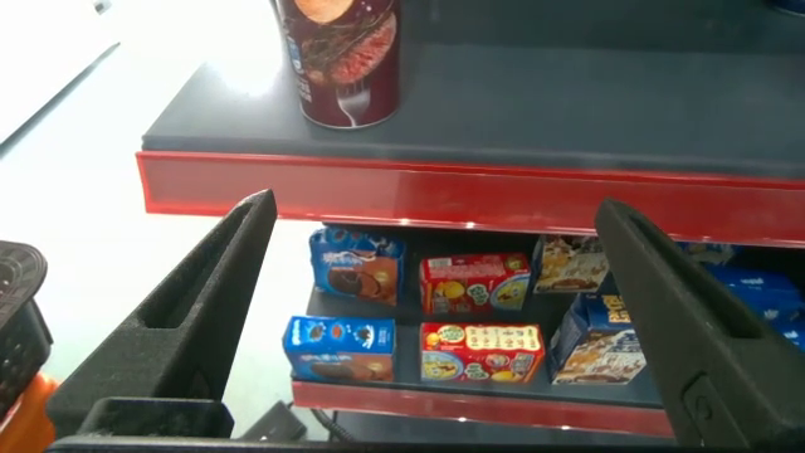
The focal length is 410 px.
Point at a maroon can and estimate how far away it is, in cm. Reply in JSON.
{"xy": [342, 32], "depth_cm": 21.2}
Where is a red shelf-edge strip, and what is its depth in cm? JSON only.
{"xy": [717, 208], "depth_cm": 23.5}
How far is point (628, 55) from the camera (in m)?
0.308
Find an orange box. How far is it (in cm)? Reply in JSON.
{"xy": [471, 351], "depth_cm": 48.8}
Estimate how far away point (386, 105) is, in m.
0.251
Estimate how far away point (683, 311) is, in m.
0.086
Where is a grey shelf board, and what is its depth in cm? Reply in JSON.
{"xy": [582, 83], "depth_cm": 28.3}
